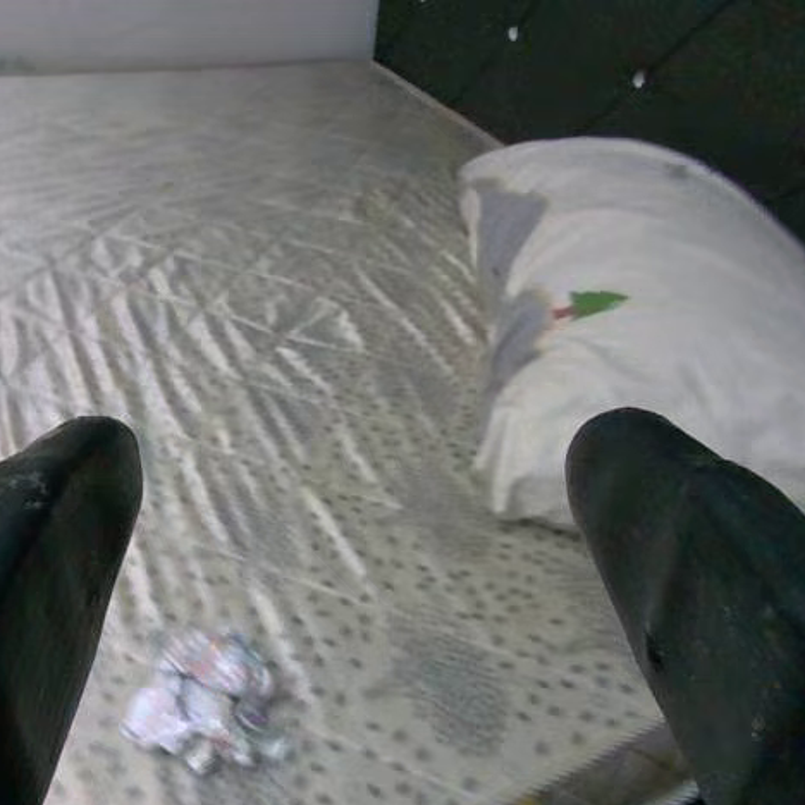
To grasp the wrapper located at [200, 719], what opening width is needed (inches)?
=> About 3.6 in, judging by the image.
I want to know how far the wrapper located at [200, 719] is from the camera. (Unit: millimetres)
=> About 399 mm.
